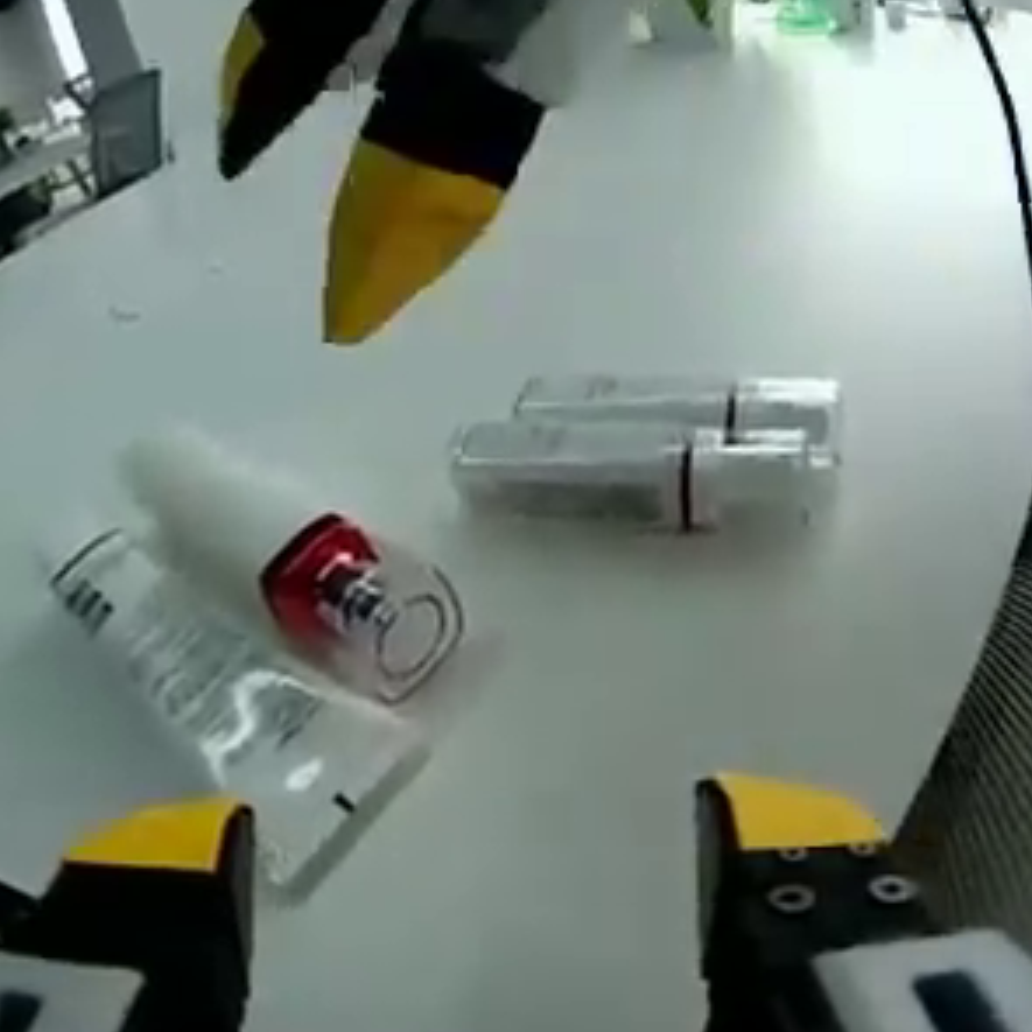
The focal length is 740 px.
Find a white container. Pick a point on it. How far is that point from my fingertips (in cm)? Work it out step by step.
Where the fingertips would meet: at (460, 740), depth: about 12.4 cm
White container: at (543, 470), depth: about 24.8 cm
Forward = object depth - fingertip depth = 24.8 - 12.4 = 12.4 cm
Right of the fingertips: about 2.6 cm
Down from the fingertips: about -4.5 cm
Distance = sqrt(forward^2 + right^2 + down^2) = sqrt(12.4^2 + 2.6^2 + (-4.5)^2) = 13.4 cm
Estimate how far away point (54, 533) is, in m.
0.310
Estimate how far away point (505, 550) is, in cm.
25.9
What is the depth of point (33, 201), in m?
2.257
